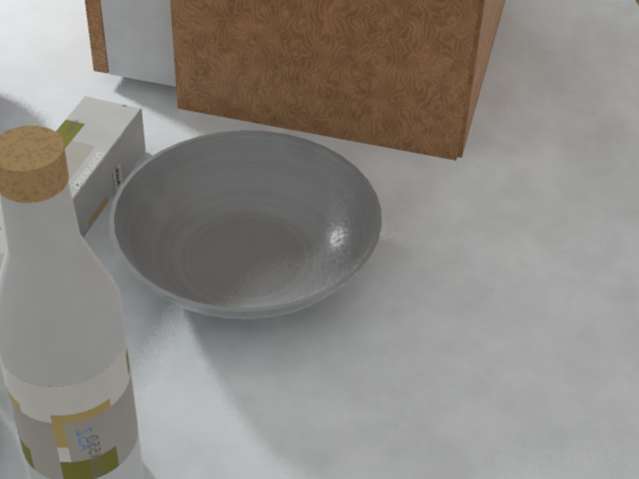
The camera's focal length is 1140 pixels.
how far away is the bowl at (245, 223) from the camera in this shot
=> about 77.4 centimeters
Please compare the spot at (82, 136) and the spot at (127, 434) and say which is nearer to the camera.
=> the spot at (127, 434)
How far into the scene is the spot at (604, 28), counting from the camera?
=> about 97.6 centimeters
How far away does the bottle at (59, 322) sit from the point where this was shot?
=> about 50.4 centimeters
